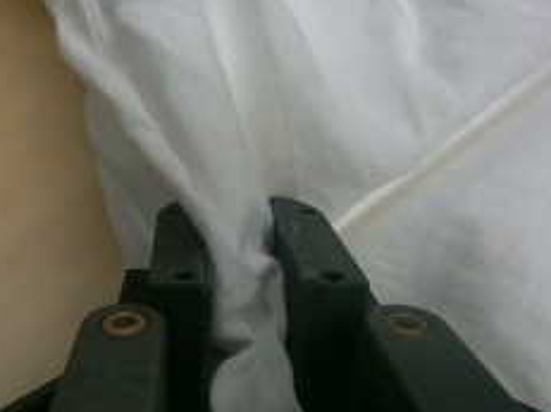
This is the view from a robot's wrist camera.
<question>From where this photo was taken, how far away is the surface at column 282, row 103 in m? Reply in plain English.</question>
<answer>About 0.127m.</answer>
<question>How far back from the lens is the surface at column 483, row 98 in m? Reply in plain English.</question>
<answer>The camera is 0.160m from the surface at column 483, row 98.</answer>
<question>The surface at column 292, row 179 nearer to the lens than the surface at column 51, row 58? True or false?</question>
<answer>true</answer>
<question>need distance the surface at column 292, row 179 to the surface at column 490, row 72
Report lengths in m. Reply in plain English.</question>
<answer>The distance is about 0.082m.</answer>
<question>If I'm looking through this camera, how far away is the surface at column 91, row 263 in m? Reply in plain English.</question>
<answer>Depth: 0.107m.</answer>
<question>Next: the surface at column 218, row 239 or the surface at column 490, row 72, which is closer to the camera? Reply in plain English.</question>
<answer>The surface at column 218, row 239, by the look of it.</answer>
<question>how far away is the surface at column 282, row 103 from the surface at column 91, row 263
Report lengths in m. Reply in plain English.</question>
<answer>Best guess: 0.058m.</answer>
